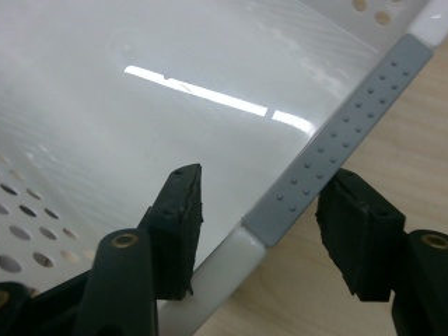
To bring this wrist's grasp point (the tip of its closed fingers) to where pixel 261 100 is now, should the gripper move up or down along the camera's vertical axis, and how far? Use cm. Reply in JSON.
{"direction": "up", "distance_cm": 4.8}

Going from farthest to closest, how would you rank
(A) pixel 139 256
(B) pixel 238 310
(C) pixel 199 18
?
(C) pixel 199 18, (B) pixel 238 310, (A) pixel 139 256

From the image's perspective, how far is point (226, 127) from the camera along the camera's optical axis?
0.182 meters

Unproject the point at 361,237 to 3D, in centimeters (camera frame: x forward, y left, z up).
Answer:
(7.0, -3.2, -1.6)

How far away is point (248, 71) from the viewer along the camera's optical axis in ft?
0.620

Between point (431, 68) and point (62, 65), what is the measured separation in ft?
0.766

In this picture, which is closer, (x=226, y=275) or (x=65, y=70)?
(x=226, y=275)

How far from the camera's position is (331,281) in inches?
5.95

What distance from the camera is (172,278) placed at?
2.87 inches

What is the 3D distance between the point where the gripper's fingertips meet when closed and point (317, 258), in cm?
6.8

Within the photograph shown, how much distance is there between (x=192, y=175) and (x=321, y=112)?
11.6 cm

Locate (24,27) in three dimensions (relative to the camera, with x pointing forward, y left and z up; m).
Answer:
(0.218, 0.141, 0.100)

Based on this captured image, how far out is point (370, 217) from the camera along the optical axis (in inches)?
2.71

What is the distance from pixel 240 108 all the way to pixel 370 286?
0.432ft

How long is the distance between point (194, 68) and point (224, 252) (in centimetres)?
14.4

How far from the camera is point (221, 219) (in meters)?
0.170

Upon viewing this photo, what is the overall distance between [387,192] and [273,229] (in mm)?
111

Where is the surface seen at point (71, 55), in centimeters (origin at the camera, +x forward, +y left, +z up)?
(20.8, 10.3, 7.6)

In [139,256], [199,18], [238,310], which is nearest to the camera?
[139,256]

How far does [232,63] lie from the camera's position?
192 mm

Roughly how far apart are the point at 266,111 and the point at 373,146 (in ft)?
0.207

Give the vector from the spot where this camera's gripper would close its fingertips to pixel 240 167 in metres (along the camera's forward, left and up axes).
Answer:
(0.063, 0.003, 0.007)

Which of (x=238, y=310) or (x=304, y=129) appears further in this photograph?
(x=304, y=129)

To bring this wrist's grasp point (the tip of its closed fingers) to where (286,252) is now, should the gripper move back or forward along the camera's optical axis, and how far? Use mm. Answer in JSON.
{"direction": "forward", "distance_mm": 45}

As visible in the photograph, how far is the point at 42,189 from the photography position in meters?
0.181

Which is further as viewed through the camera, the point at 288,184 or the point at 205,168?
the point at 205,168

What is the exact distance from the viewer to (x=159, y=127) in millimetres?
187
